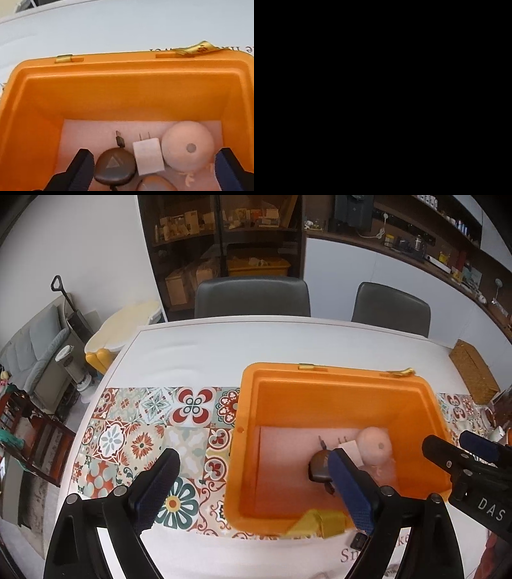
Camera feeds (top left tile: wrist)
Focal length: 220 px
> Before I do anything, I need to know how wide the white plug adapter at (149, 156) is.
A. 1.4 in
B. 2.3 in
A
> The round peach ball at (188, 145) — depth?
A. 10.7 in
B. 7.6 in
A
